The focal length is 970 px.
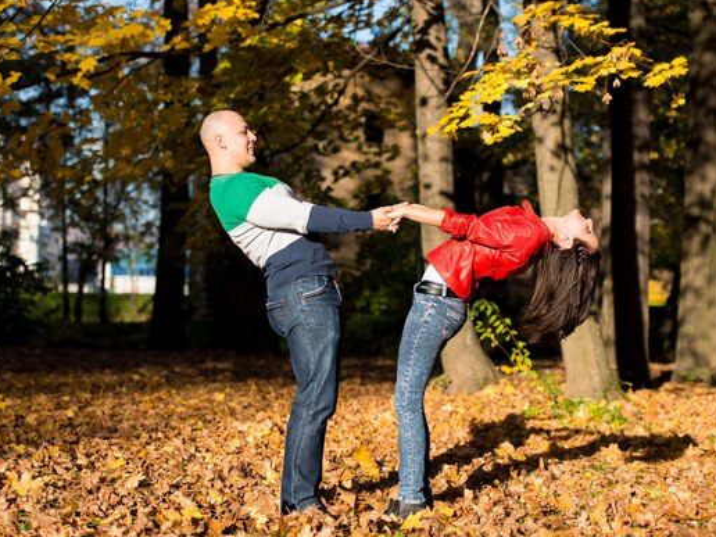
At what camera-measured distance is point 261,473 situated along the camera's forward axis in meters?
6.52

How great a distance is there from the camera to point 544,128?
10112mm

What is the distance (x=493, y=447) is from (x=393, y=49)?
24.5 ft

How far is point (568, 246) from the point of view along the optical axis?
5.41 metres

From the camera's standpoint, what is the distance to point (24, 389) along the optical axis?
1128 centimetres

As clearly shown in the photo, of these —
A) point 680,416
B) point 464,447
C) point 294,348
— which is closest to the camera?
point 294,348

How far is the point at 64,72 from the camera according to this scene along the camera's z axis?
34.3 ft

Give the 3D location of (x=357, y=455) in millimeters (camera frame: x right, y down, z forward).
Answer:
(-5, 1263, 6519)

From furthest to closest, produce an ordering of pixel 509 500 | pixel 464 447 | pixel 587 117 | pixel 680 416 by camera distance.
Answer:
pixel 587 117
pixel 680 416
pixel 464 447
pixel 509 500

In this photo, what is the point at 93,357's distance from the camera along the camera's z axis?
17.5 m

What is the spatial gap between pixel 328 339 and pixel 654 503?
2537mm

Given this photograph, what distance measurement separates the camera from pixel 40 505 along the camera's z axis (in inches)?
210

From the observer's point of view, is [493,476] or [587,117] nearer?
[493,476]

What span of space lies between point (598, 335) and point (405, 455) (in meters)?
5.57

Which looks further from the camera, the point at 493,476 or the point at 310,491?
the point at 493,476

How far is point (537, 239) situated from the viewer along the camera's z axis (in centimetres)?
517

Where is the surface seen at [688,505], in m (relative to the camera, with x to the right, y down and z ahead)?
(2.00, 1.44, 5.85)

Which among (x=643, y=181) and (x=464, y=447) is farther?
(x=643, y=181)

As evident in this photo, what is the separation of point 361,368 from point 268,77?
22.5 ft

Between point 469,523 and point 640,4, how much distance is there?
1076 cm

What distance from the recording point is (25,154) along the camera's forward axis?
10643mm

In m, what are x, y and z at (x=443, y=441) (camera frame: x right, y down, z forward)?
(0.71, 1.45, 8.06)

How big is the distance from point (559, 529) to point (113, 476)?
285cm
